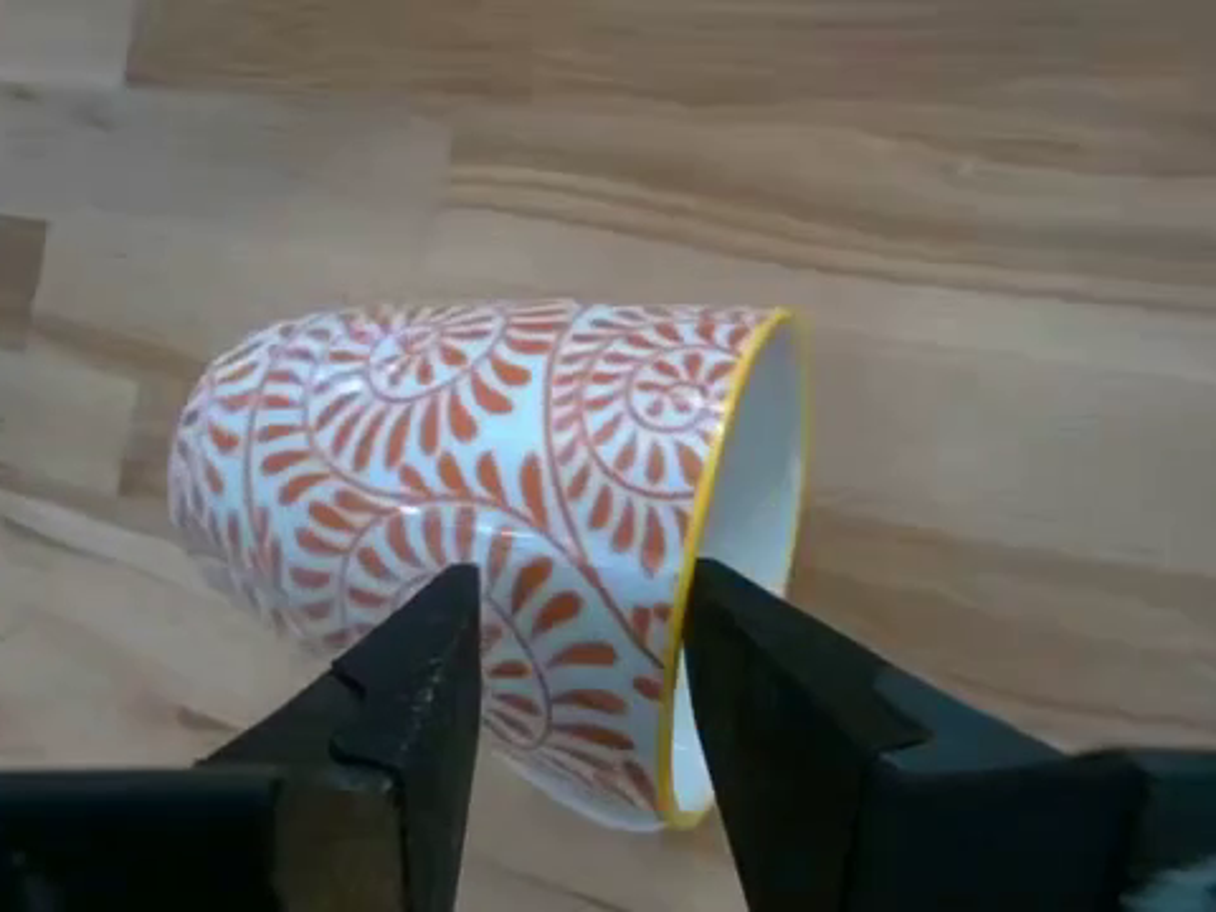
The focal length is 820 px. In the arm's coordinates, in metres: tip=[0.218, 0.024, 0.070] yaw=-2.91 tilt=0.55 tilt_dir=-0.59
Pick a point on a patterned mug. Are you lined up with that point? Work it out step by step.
Patterned mug: at (551, 442)
Spot straight below the gripper: (586, 597)
Gap right in the image ≈ -0.004 m
Gap up in the image ≈ 0.021 m
Image right, in the arm's axes = (cos(yaw), sin(yaw)) = (cos(-2.91), sin(-2.91)) = (-0.973, -0.230)
Image up, in the arm's axes = (-sin(yaw), cos(yaw)) = (0.230, -0.973)
Move = gap right * image right + gap up * image up = -0.004 * (-0.973, -0.230) + 0.021 * (0.230, -0.973) = (0.009, -0.020) m
New position = tip + move = (0.218, 0.024) + (0.009, -0.020) = (0.227, 0.004) m
Distance to move = sqrt(0.009^2 + (-0.020)^2) = 0.022 m
Lined up (within 0.02 m)? 0.022 >= 0.02, so no
